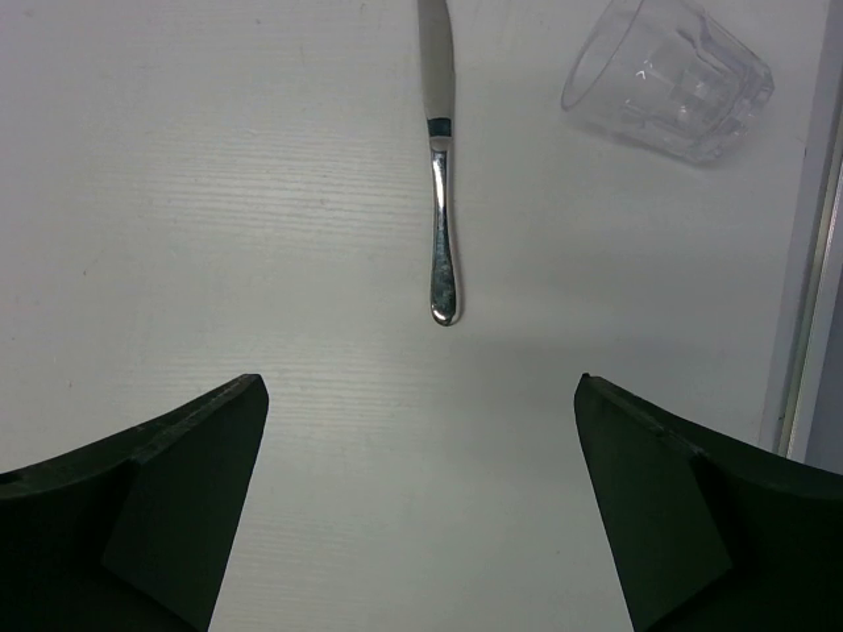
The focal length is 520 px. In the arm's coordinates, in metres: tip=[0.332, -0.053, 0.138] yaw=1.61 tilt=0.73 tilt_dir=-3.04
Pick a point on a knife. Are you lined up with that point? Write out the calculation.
Knife: pixel (441, 198)
Going straight down, the gripper lands at: (436, 320)
Gap right in the image ~ 0.004 m
Gap up in the image ~ 0.065 m
Image right, in the arm's axes = (cos(yaw), sin(yaw)) = (cos(1.61), sin(1.61)) = (-0.039, 0.999)
Image up, in the arm's axes = (-sin(yaw), cos(yaw)) = (-0.999, -0.039)
Move = gap right * image right + gap up * image up = 0.004 * (-0.039, 0.999) + 0.065 * (-0.999, -0.039) = (-0.065, 0.001) m
Goal = tip + move = (0.332, -0.053) + (-0.065, 0.001) = (0.267, -0.052) m
Length of the move = sqrt((-0.065)**2 + 0.001**2) = 0.065 m
Lined up (within 0.02 m)? 0.065 >= 0.02, so no
